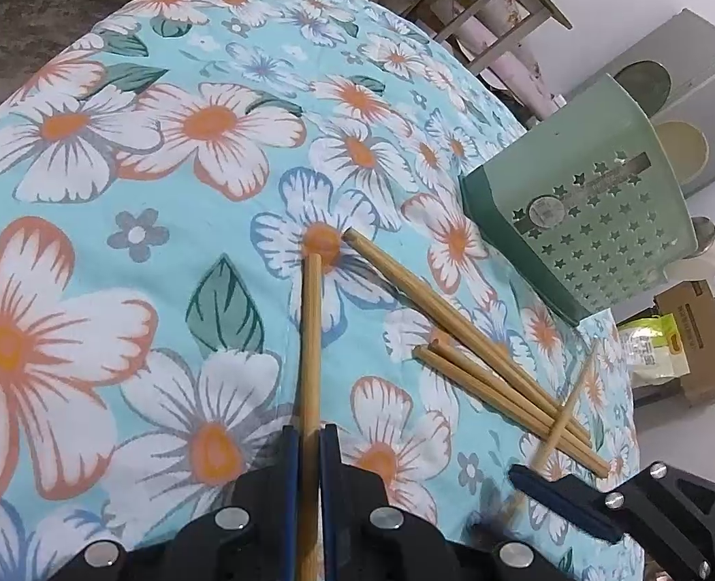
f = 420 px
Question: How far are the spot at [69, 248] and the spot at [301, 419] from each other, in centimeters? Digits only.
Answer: 8.2

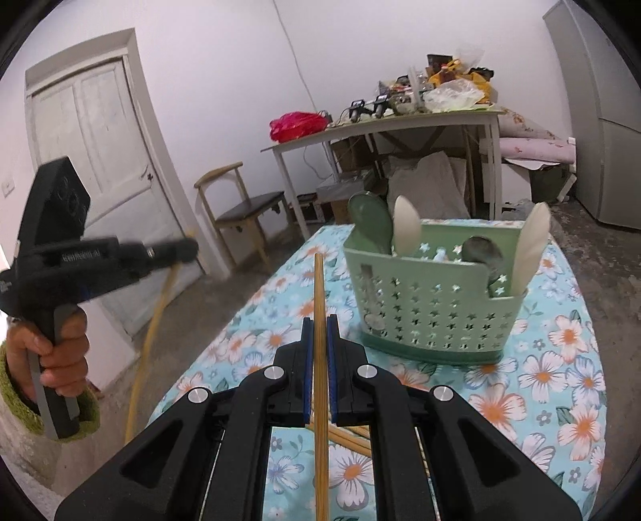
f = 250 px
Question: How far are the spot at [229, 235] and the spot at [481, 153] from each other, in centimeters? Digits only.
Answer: 187.6

